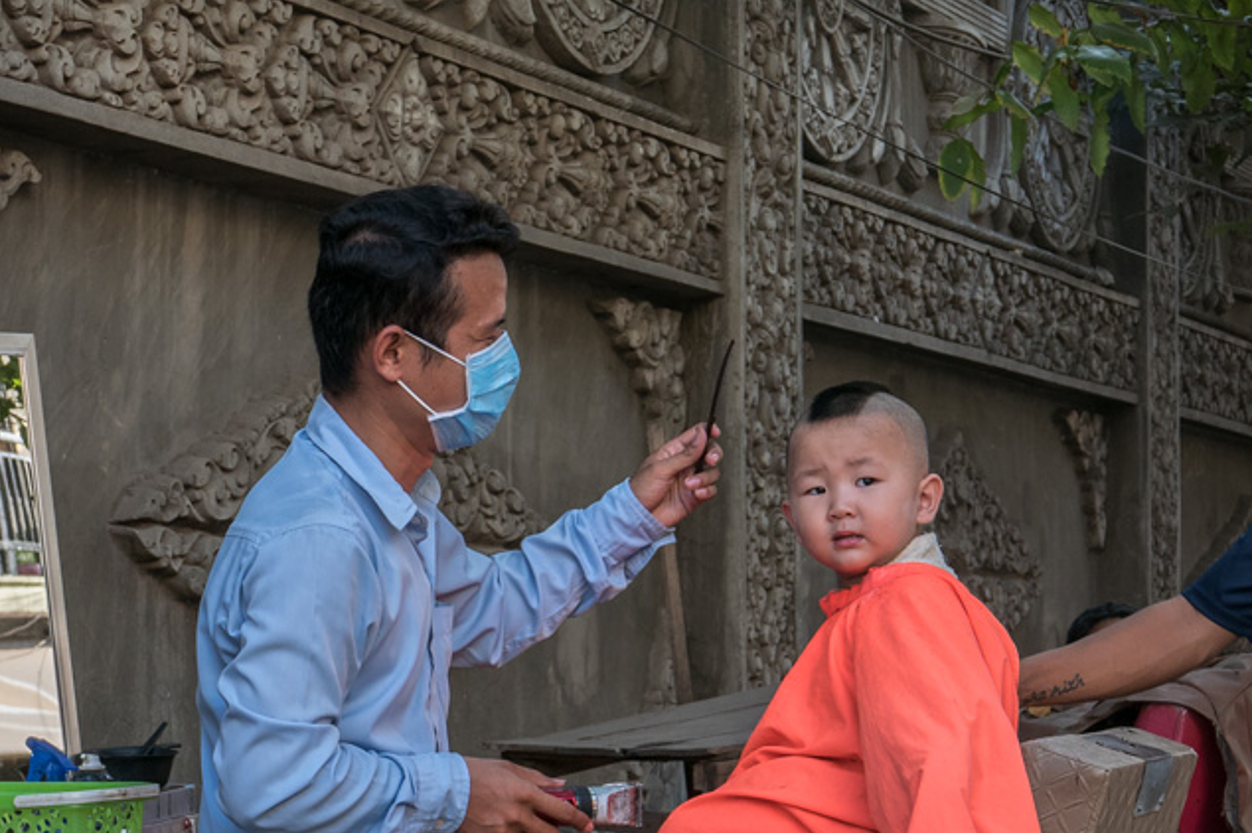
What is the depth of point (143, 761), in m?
3.693
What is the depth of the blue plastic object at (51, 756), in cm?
327.3
